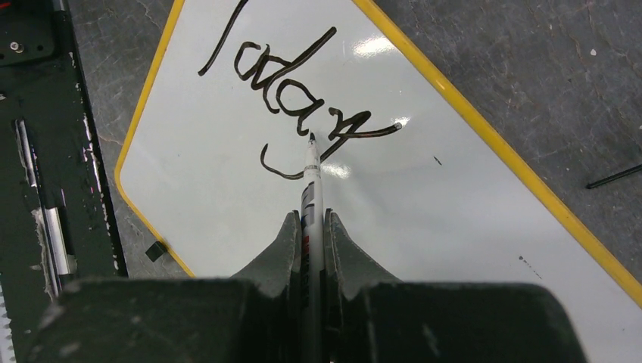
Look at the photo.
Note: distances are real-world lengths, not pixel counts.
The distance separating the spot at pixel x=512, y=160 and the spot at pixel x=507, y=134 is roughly 10 in.
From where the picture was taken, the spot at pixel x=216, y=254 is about 11 in away.
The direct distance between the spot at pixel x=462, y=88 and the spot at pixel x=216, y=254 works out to 12 in.
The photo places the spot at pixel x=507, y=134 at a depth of 14 in.
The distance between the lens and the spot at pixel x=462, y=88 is 14 in.
